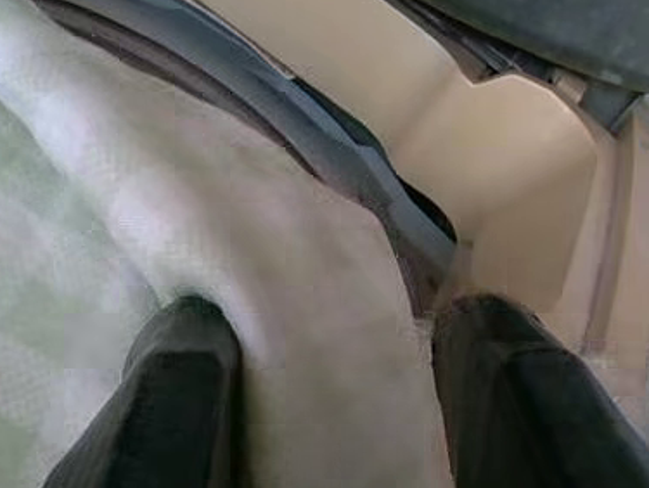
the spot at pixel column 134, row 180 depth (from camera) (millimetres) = 90
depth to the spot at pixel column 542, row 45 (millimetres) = 373
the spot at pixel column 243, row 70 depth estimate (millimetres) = 451
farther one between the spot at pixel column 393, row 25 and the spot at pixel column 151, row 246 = spot at pixel column 393, row 25
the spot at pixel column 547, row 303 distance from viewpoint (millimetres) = 271
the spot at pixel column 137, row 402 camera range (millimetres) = 65
